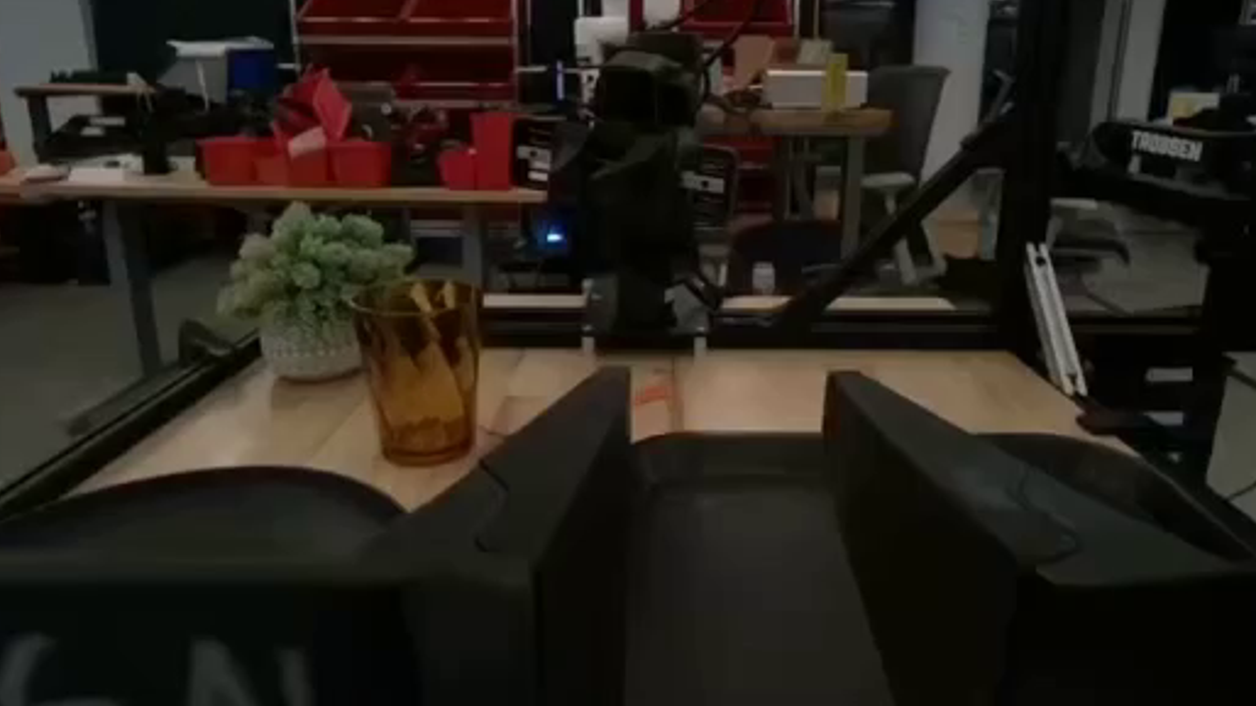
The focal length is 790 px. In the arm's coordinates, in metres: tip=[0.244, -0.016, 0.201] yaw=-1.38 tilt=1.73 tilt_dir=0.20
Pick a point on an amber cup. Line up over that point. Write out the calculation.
Amber cup: pixel (416, 316)
Going straight down, the gripper lands: below the picture
Error right in the picture: about -0.175 m
Error up in the picture: about 0.394 m
Picture right, in the arm's axes = (cos(yaw), sin(yaw)) = (cos(-1.38), sin(-1.38)) = (0.190, -0.982)
Picture up, in the arm's axes = (-sin(yaw), cos(yaw)) = (0.982, 0.190)
Move = error right * picture right + error up * picture up = -0.175 * (0.190, -0.982) + 0.394 * (0.982, 0.190) = (0.354, 0.247) m
Goal = tip + move = (0.244, -0.016) + (0.354, 0.247) = (0.598, 0.231) m
Distance to move = sqrt(0.354^2 + 0.247^2) = 0.432 m
Already lined up (within 0.02 m)? 0.432 >= 0.02, so no
